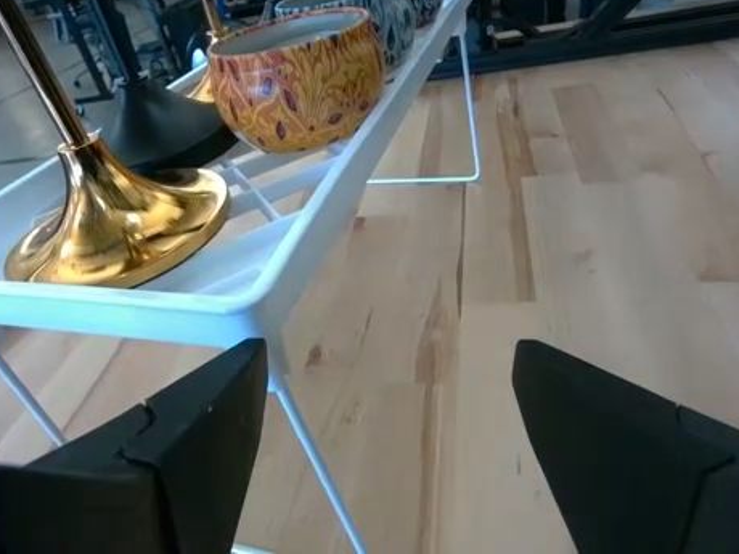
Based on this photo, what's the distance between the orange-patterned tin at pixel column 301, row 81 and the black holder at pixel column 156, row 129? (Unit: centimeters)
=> 5.6 cm
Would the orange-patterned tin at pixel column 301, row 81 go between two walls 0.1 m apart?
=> yep
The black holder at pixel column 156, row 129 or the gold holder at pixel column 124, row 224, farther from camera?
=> the black holder
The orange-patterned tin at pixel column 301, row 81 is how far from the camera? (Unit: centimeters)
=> 17.2 cm
